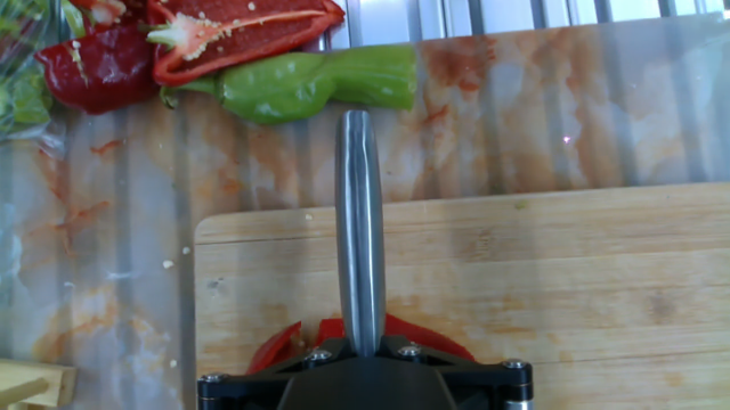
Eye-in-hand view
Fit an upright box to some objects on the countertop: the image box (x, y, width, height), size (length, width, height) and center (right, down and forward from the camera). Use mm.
green pepper: [161, 44, 256, 80]; [154, 41, 30]; [-45, -72, 326] mm

